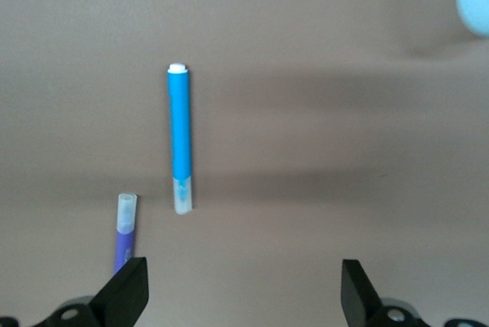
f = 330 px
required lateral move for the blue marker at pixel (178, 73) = left
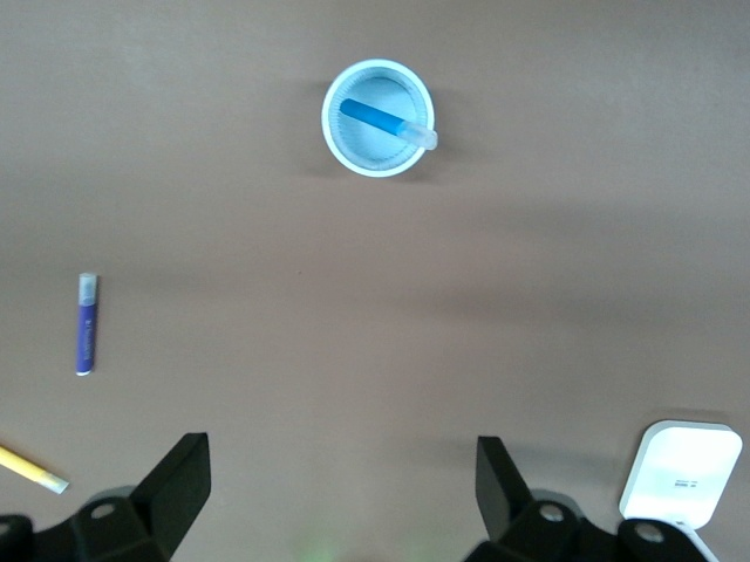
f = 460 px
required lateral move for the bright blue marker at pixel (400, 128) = right
